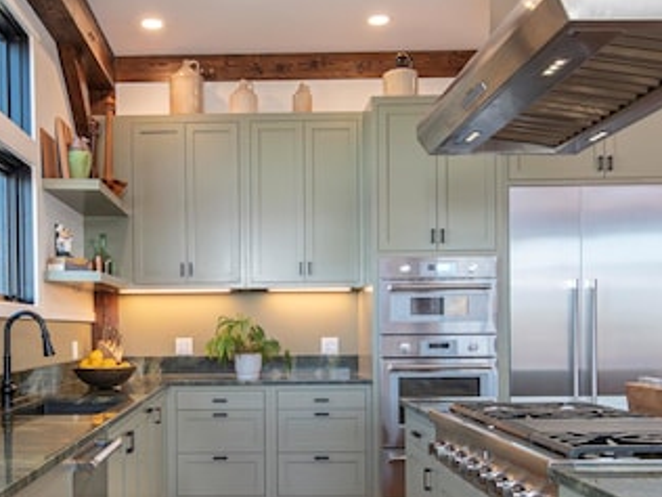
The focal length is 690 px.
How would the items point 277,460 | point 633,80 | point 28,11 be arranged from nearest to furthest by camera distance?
1. point 633,80
2. point 28,11
3. point 277,460

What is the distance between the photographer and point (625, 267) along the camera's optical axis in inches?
176

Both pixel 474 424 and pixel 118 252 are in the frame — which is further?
pixel 118 252

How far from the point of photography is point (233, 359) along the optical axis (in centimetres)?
474

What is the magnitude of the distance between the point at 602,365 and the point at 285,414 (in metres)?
1.92

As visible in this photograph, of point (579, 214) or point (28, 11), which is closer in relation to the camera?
point (28, 11)

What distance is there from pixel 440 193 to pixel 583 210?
842 millimetres

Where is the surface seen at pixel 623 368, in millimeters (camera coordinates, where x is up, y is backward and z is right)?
(-736, -4410, 1727)

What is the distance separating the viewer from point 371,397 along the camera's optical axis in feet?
14.2

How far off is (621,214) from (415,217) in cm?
120

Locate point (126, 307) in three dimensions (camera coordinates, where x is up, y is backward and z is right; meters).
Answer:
(-0.42, -4.80, -1.47)

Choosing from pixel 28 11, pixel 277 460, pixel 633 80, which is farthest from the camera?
pixel 277 460

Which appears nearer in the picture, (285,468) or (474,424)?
(474,424)

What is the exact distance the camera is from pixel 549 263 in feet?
14.6

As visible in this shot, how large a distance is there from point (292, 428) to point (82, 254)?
1777 mm

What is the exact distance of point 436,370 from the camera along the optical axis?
14.3 ft

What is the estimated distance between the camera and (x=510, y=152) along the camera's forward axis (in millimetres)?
2993

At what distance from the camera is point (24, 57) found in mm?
3442

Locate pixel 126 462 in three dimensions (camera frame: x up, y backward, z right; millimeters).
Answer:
(-909, -2783, -867)

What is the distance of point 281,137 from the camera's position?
4717mm

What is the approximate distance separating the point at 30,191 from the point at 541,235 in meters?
3.00

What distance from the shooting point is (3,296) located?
303 centimetres

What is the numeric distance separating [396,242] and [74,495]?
2869 mm
